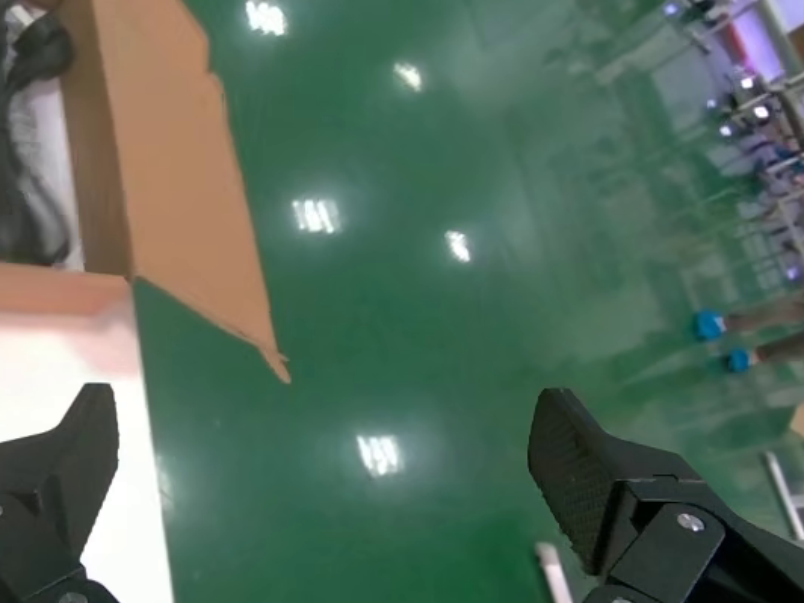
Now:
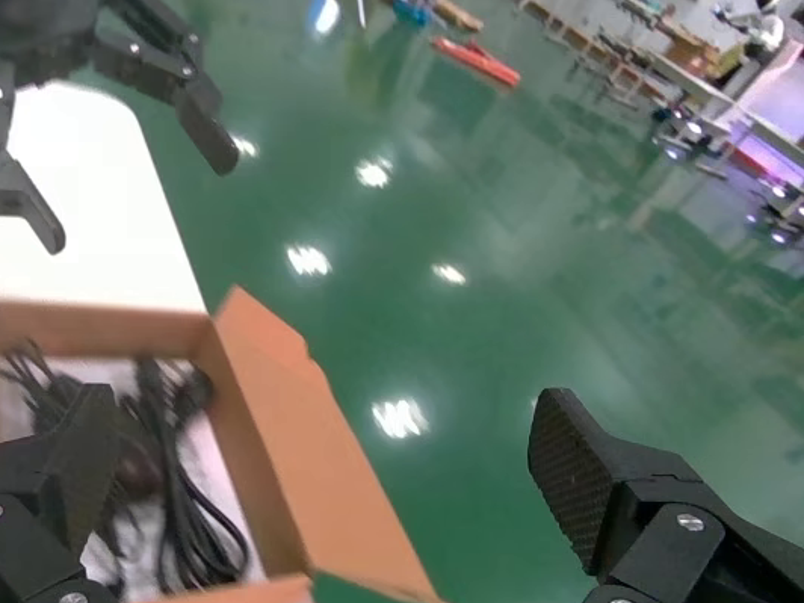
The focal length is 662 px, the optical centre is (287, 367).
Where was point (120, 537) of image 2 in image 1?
out of view
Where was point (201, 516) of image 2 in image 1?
[22, 194]
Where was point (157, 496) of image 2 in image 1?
out of view
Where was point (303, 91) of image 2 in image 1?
out of view
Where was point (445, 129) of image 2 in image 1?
out of view
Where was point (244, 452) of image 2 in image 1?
[89, 132]
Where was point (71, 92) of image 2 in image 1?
out of view
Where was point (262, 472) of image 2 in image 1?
[104, 158]
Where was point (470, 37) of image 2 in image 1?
out of view
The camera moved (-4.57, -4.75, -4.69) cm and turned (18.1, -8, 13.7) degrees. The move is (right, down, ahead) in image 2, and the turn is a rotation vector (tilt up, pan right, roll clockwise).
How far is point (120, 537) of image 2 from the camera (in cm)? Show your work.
In image 1: out of view, so can't triangulate
Depth ≈ 42.5 cm
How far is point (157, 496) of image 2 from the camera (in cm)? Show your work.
In image 1: out of view, so can't triangulate
Depth ≈ 44.8 cm
